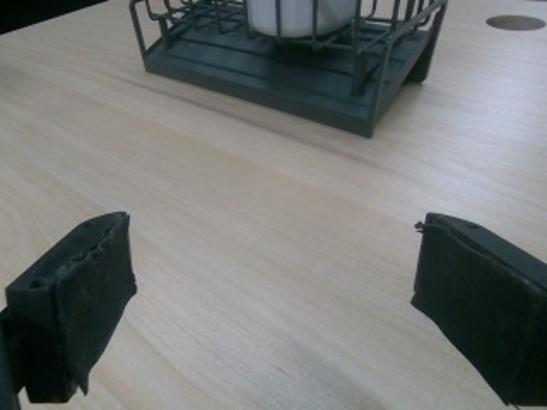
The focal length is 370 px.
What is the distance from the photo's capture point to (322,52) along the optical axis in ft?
0.912

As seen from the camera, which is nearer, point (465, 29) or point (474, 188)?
point (474, 188)

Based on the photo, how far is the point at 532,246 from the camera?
0.175 metres

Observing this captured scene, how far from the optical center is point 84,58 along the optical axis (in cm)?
38.1

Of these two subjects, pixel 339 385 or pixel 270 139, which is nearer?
pixel 339 385

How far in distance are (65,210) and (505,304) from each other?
8.09 inches

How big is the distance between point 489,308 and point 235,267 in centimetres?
10.9

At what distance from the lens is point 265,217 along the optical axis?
7.55 inches

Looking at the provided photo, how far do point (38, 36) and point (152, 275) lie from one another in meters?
0.458

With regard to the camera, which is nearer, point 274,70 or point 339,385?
point 339,385

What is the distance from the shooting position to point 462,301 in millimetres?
86

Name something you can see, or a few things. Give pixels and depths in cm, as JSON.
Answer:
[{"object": "basket", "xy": [288, 72], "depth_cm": 27.5}]

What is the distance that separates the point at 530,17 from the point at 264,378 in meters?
0.448

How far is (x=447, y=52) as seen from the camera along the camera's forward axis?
0.341 meters

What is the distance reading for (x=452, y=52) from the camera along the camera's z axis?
0.341 m

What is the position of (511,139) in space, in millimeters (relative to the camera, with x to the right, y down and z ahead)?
(143, -40, 237)

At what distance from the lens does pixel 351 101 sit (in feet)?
0.806

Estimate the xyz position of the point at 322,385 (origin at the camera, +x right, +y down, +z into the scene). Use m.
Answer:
(0.017, 0.062, 0.130)
